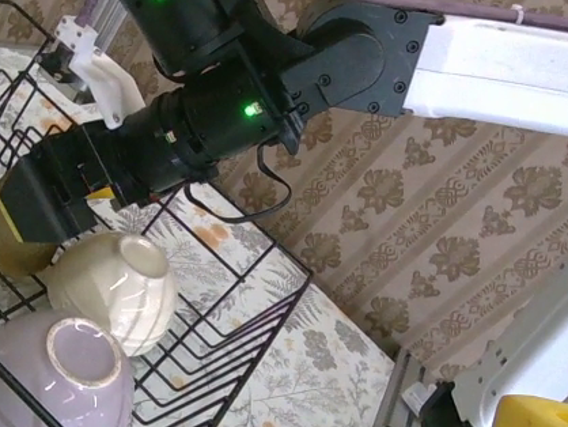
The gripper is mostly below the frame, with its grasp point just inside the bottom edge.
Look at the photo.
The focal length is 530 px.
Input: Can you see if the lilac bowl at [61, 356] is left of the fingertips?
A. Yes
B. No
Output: A
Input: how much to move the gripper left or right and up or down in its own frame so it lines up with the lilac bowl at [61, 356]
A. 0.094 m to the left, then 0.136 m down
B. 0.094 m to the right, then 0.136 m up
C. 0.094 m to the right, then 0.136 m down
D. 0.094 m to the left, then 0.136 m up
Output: A
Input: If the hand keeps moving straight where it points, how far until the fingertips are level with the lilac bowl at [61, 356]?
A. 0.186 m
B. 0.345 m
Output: A
